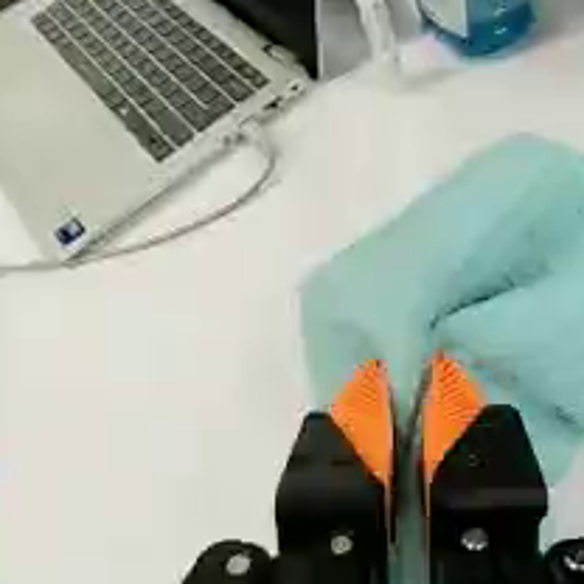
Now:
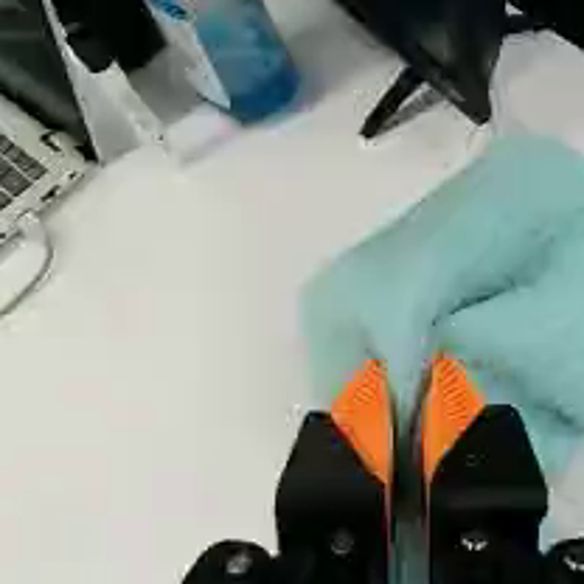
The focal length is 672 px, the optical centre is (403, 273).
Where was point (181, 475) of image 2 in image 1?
hidden
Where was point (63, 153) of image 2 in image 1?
[284, 65]
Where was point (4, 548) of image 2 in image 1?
[236, 436]
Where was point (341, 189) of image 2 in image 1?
[581, 132]
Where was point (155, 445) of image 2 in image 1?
hidden
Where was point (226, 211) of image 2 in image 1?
[455, 141]
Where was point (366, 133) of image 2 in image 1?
out of view
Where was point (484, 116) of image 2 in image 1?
out of view
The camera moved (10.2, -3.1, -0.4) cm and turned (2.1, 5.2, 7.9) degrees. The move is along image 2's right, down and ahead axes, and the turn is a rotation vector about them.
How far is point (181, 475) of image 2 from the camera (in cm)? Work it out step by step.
Match in image 1: hidden, so can't triangulate
Estimated depth: about 35.0 cm
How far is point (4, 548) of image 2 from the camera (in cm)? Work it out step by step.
Match in image 1: (236, 436)
Lens distortion: small
With the camera's turn undone = (236, 436) rotated by (-2.1, -5.2, -7.9) degrees = (195, 493)
Parallax in x = 195 - 4 = 191 px
Pixels from centre = 195 - 403 = -208 px
Depth = (focal length * move right - pixels from centre * move ahead) / parallax = (672 * 10.2 - (-208) * (-0.4)) / 191 = (6854.4 - 83.2) / 191 = 6771.2 / 191 = 35.5 cm
